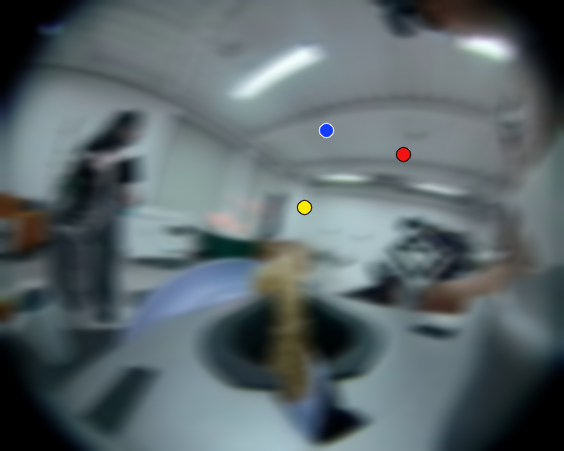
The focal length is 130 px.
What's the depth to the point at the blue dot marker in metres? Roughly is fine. 2.2
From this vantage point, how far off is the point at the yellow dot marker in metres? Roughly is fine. 5.1
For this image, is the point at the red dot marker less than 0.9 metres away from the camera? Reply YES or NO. NO.
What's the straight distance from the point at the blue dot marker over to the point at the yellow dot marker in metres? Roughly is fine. 3.1
